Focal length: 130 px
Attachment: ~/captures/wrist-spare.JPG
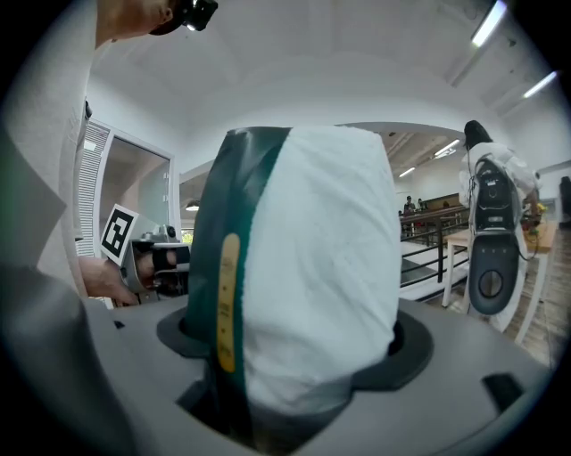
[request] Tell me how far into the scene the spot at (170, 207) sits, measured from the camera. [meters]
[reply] 1.32 metres.
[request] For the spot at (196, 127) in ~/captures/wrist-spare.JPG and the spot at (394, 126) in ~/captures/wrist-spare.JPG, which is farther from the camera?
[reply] The spot at (196, 127) in ~/captures/wrist-spare.JPG.
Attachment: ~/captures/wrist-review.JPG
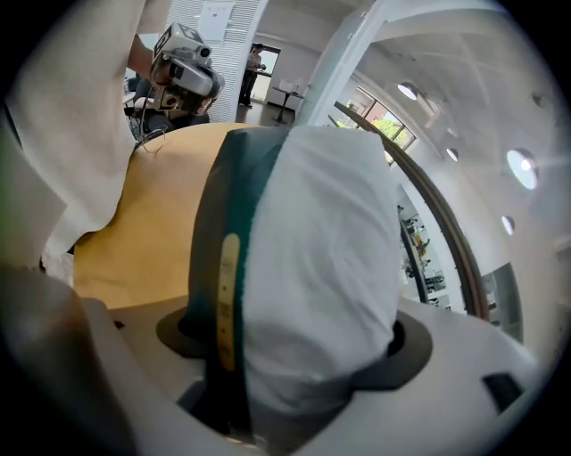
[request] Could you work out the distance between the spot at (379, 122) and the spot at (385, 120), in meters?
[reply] 0.22 metres.
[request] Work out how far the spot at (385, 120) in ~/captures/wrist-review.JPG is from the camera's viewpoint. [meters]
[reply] 3.30 metres.
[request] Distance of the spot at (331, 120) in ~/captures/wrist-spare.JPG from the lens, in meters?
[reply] 1.09 metres.
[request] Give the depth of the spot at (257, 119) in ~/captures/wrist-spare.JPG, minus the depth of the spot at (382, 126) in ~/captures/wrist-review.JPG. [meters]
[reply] -2.15 metres.
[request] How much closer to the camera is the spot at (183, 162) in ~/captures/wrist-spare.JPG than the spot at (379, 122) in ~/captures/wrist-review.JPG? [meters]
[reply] 1.90 metres.
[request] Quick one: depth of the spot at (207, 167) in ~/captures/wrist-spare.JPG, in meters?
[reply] 1.45 metres.
